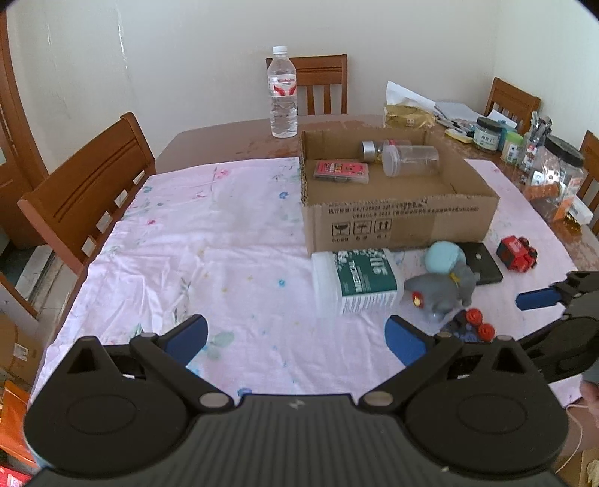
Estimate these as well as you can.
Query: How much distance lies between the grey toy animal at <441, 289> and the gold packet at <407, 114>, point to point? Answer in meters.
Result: 0.522
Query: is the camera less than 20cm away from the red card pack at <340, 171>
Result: No.
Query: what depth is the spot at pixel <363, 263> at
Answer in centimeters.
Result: 26.6
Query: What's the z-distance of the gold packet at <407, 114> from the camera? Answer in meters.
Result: 0.584
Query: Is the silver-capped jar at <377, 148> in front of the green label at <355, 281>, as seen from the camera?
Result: No.
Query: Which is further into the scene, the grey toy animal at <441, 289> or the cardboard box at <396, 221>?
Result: cardboard box
